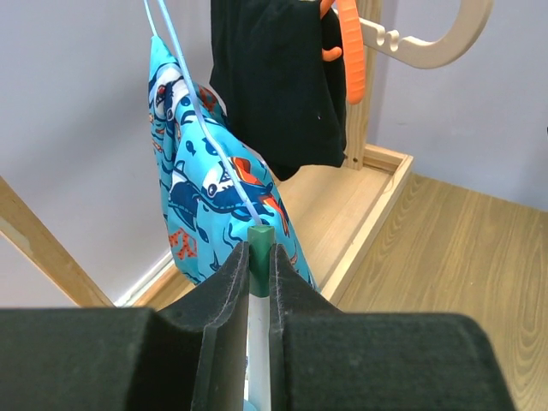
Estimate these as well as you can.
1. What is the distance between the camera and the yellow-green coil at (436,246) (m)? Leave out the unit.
yellow-green coil not visible
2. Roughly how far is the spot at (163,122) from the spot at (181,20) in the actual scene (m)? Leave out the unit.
0.264
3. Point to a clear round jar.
not in frame
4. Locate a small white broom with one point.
not in frame
